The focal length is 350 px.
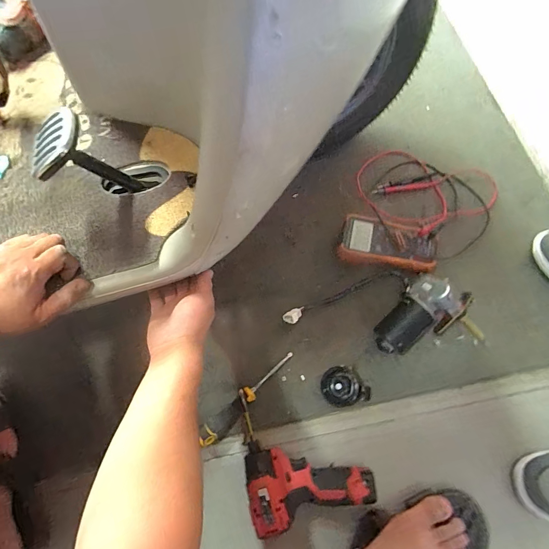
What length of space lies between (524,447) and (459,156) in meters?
0.565

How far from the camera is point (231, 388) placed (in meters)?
0.602

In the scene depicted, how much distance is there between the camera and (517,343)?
2.005 ft

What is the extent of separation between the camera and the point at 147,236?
1.470 feet

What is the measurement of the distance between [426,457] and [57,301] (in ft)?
1.916

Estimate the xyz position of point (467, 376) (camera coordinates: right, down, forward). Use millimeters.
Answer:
(329, 173, 590)

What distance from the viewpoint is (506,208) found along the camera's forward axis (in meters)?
0.691

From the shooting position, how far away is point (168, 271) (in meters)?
0.437

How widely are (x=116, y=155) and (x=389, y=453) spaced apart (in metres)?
0.627

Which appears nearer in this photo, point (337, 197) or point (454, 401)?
point (454, 401)

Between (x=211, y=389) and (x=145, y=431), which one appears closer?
(x=145, y=431)

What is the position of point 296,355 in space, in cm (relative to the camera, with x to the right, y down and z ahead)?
(3.9, 14.5, 62.2)

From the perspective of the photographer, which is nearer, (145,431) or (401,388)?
(145,431)

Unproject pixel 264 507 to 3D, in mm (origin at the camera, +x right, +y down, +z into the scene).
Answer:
(-14, 336, 499)

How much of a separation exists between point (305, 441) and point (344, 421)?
7.3 cm

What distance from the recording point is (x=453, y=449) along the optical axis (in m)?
0.555

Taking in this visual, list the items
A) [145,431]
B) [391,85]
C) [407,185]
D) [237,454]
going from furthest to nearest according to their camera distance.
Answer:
1. [407,185]
2. [391,85]
3. [237,454]
4. [145,431]

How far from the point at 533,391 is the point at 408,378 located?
20.6 centimetres

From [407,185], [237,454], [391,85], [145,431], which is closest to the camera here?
[145,431]

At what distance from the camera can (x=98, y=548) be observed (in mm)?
248

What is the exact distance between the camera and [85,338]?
2.202ft

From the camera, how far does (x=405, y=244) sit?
640 millimetres

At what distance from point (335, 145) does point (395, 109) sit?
0.593 feet
